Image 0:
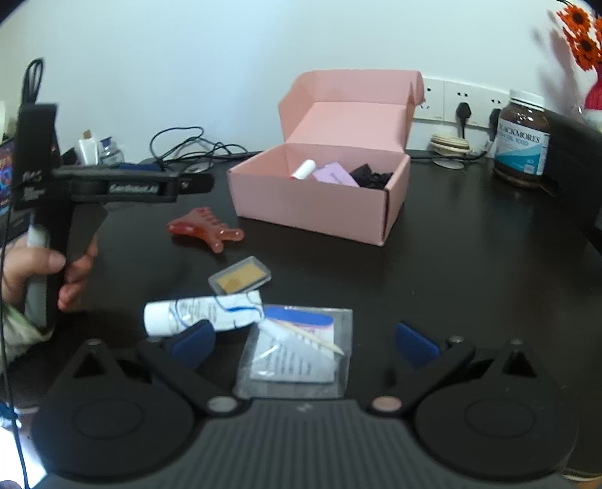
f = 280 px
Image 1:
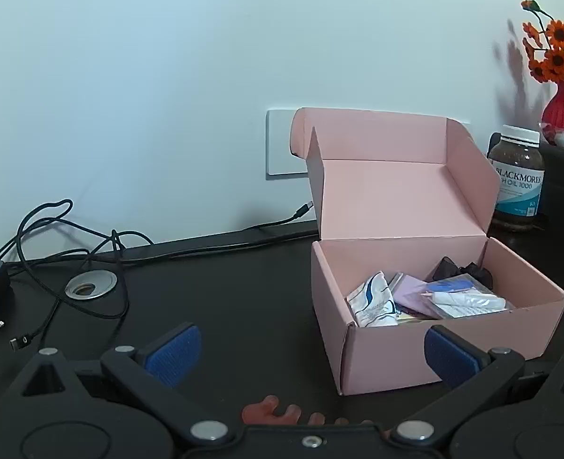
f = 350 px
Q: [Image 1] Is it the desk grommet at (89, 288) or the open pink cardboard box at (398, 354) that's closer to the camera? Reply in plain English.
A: The open pink cardboard box is closest.
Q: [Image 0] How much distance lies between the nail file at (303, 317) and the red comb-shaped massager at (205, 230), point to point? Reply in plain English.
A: Best guess: 0.154 m.
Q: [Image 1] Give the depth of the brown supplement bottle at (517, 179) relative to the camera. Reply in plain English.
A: It's 0.443 m away.
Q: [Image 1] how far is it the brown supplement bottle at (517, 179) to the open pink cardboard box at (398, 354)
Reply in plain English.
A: About 0.409 m.
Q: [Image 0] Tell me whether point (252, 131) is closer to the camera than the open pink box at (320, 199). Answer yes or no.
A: no
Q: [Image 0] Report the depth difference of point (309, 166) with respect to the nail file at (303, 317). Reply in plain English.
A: Roughly 0.144 m.
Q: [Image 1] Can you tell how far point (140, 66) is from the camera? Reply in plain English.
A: Roughly 0.375 m.
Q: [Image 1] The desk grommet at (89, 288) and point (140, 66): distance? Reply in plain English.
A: It comes to 0.263 m.
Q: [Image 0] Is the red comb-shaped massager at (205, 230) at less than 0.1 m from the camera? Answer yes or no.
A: no
